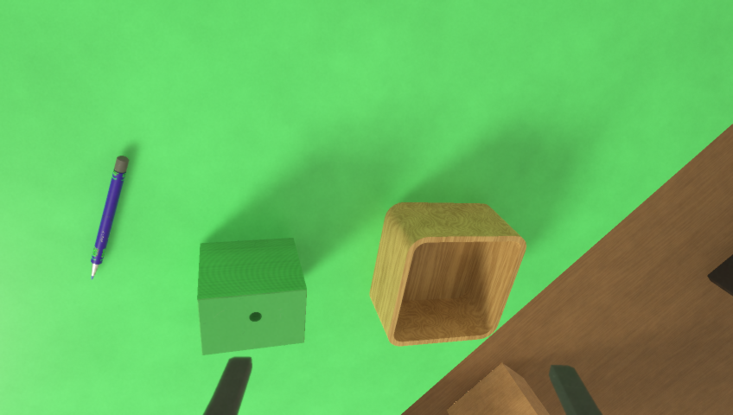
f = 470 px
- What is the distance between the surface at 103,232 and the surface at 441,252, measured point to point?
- About 253 mm
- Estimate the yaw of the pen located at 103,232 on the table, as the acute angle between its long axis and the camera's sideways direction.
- About 65 deg
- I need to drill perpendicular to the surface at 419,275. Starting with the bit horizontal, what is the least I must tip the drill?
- About 90 deg
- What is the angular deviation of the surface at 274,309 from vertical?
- About 90 deg
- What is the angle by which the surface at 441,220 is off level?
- About 90 deg
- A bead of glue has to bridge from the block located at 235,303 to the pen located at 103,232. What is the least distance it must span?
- About 57 mm
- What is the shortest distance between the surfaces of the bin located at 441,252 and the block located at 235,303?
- About 67 mm
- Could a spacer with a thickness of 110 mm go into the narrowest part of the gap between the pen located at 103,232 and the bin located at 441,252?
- Yes
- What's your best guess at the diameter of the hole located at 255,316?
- About 8 mm
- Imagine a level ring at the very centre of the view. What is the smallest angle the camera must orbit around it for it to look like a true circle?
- About 33 deg
